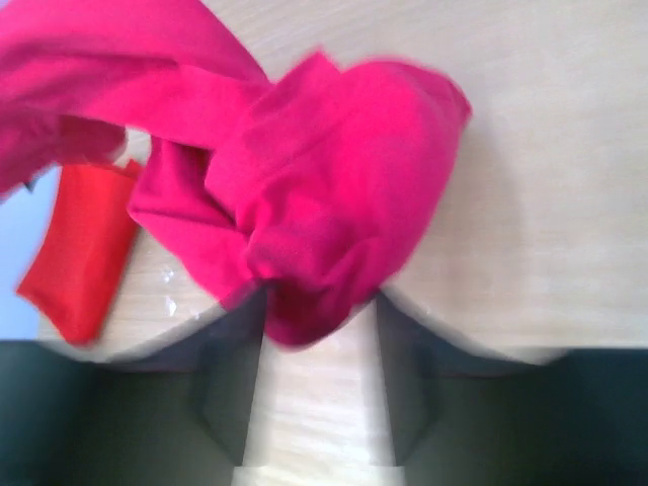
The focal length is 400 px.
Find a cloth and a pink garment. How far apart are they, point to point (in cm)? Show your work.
Cloth: at (73, 277), depth ≈ 55.7 cm
Pink garment: at (302, 182), depth ≈ 16.5 cm
Offset across the image ≈ 35.6 cm
Depth offset = 55.7 - 16.5 = 39.2 cm
Straight-line distance = sqrt(offset across the image^2 + depth offset^2) = sqrt(35.6^2 + 39.2^2) = 53.0 cm
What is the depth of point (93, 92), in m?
0.188
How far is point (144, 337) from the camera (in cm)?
49.5
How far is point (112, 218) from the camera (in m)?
0.535
